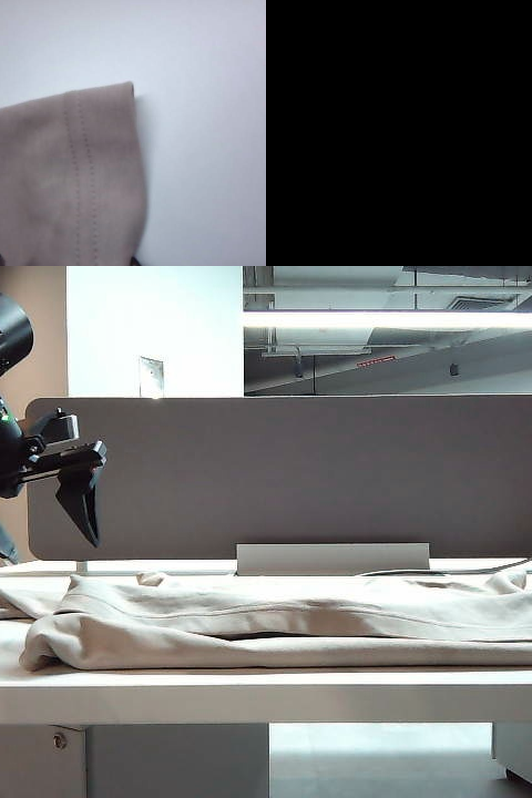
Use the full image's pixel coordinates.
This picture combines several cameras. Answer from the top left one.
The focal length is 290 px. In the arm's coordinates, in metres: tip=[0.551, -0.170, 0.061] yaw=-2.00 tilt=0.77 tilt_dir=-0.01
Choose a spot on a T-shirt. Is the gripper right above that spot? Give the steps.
T-shirt: at (86, 203)
Where the gripper would land: (73, 261)
Gap right in the image: about 0.004 m
Gap up in the image: about 0.020 m
Image right, in the arm's axes = (cos(yaw), sin(yaw)) = (cos(-2.00), sin(-2.00)) = (-0.416, -0.909)
Image up, in the arm's axes = (-sin(yaw), cos(yaw)) = (0.909, -0.416)
Move = gap right * image right + gap up * image up = 0.004 * (-0.416, -0.909) + 0.020 * (0.909, -0.416) = (0.017, -0.012) m
Target = tip + move = (0.551, -0.170) + (0.017, -0.012) = (0.568, -0.182) m
Length of the move = sqrt(0.017^2 + (-0.012)^2) = 0.021 m
Lined up (within 0.02 m)? 0.021 >= 0.02, so no
